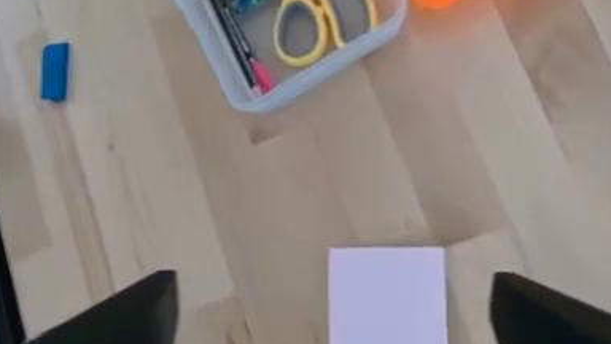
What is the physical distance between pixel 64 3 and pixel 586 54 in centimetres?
40.3

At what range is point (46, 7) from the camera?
44.6 centimetres

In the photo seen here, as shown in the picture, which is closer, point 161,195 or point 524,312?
point 524,312

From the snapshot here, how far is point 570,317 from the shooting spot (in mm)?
83

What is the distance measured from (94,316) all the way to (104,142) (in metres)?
0.36

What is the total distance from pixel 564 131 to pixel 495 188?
0.05 metres

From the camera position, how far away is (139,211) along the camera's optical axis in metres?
0.39

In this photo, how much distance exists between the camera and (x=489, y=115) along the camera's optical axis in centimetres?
33.7

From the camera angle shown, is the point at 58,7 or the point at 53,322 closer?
the point at 53,322

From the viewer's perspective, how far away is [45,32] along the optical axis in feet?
1.45

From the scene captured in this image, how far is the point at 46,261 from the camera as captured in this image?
0.41m

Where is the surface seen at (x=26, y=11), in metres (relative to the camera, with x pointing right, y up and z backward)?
(-0.244, 0.140, -0.451)

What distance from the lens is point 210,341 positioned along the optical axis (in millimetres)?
363

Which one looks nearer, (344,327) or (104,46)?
(344,327)

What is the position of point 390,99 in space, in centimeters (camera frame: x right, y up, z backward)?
(5.8, 4.9, -35.6)

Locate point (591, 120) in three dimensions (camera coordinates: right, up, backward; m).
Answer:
(0.175, 0.031, -0.321)

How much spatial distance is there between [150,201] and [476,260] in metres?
0.24

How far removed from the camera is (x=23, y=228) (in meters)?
0.42

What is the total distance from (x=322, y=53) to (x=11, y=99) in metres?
0.28

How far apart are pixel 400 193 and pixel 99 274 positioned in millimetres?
238

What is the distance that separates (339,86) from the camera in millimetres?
366

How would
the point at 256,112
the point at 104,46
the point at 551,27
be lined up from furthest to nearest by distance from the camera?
the point at 104,46, the point at 256,112, the point at 551,27

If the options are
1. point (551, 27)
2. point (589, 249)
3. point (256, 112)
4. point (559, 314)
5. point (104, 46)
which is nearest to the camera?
point (559, 314)
